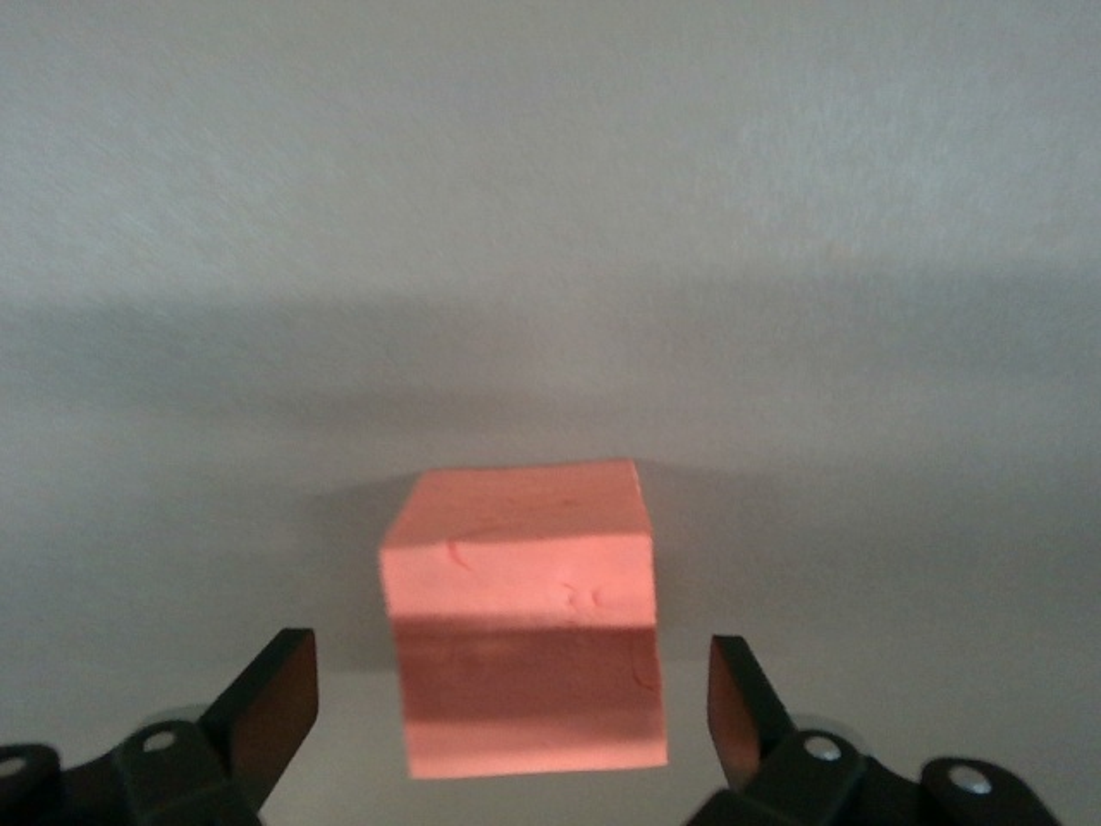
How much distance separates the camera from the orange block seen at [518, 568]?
Approximately 0.143 m.

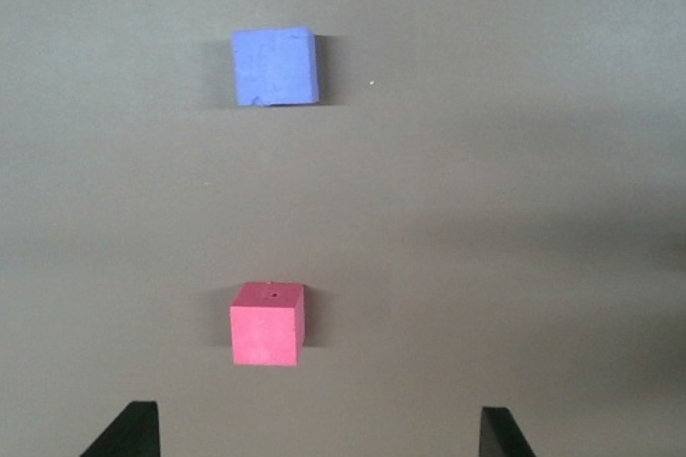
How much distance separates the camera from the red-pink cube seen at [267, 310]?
Approximately 0.496 m.

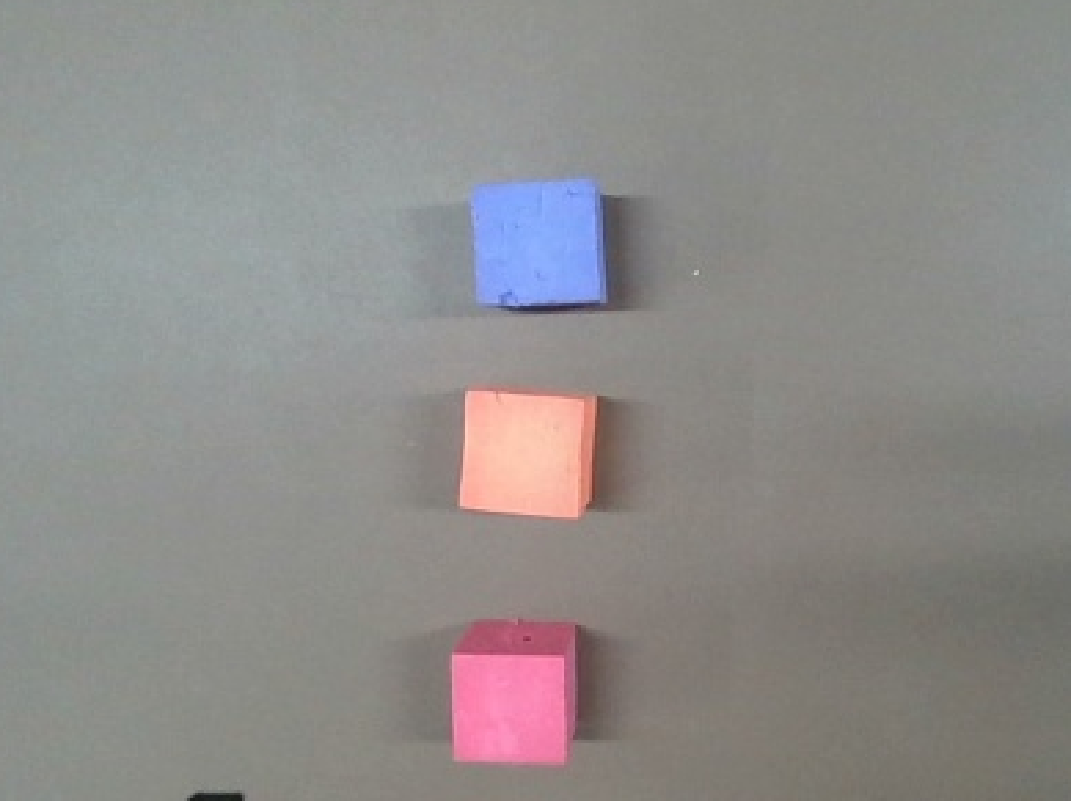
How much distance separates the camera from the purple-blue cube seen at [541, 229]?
Approximately 0.522 m.

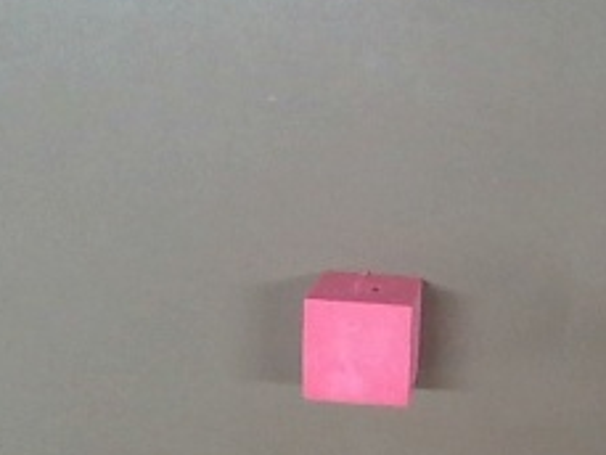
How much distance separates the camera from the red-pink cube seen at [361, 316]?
Approximately 0.563 m.

